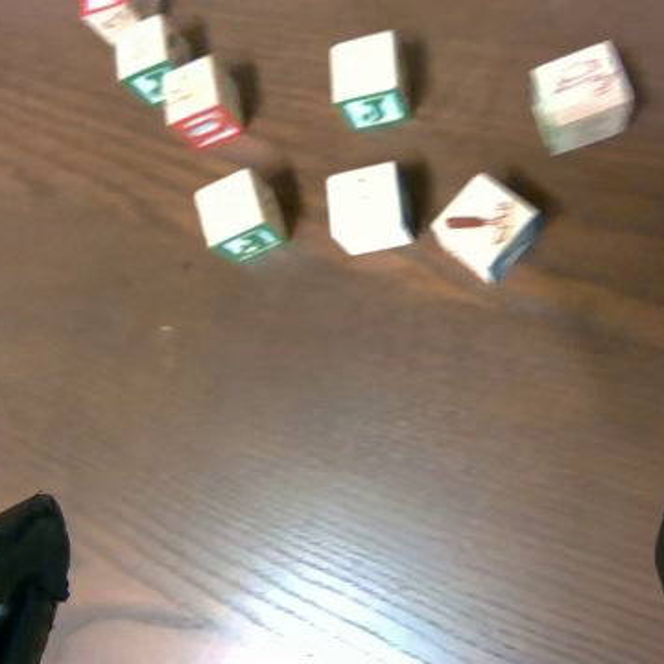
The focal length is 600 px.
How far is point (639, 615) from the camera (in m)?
0.23
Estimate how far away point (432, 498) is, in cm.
25.9
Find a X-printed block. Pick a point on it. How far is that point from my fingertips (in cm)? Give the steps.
Where the fingertips would meet: pixel (351, 549), depth ≈ 9.5 cm
X-printed block: pixel (237, 203), depth ≈ 27.9 cm
Ahead = object depth - fingertip depth = 27.9 - 9.5 = 18.4 cm
Right of the fingertips ≈ -5.3 cm
Down from the fingertips ≈ -9.3 cm
Distance = sqrt(ahead^2 + right^2 + down^2) = sqrt(18.4^2 + (-5.3)^2 + (-9.3)^2) = 21.3 cm
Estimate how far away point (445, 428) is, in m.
0.26
